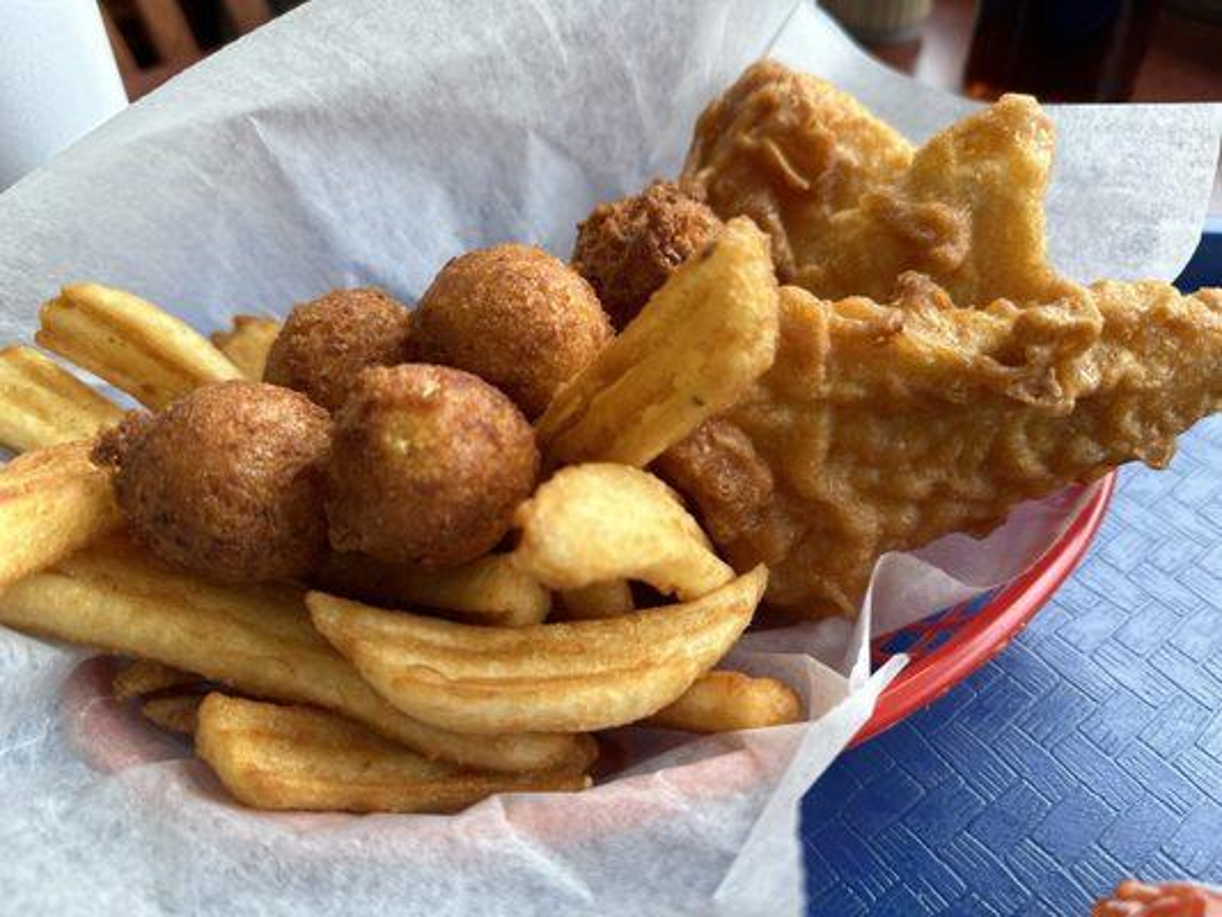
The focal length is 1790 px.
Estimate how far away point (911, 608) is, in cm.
37.6
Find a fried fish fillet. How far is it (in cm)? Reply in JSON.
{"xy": [881, 191], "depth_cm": 39.7}
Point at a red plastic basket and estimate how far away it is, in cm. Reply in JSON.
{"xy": [977, 624], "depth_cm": 35.5}
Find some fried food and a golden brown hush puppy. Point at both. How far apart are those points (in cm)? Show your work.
Fried food: at (539, 659), depth ~ 31.6 cm
Golden brown hush puppy: at (225, 480), depth ~ 32.4 cm
Difference across the image ~ 6.5 cm
Depth difference = 32.4 - 31.6 = 0.8 cm
Total distance = sqrt(difference across the image**2 + depth difference**2) = sqrt(6.5**2 + 0.8**2) = 6.5 cm
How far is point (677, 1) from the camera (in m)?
0.474
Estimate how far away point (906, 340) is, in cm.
34.5
